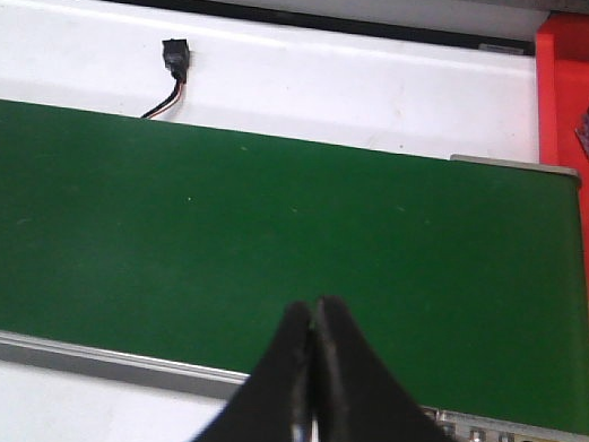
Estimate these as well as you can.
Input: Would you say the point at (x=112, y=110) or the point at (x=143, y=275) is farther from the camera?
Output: The point at (x=112, y=110) is the more distant one.
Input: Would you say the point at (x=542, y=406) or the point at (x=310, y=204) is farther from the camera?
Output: The point at (x=310, y=204) is the more distant one.
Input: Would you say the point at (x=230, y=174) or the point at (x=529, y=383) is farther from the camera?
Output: The point at (x=230, y=174) is the more distant one.
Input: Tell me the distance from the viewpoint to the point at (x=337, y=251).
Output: 31.2 centimeters.
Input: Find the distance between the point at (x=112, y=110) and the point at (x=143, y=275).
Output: About 20.0 centimeters.
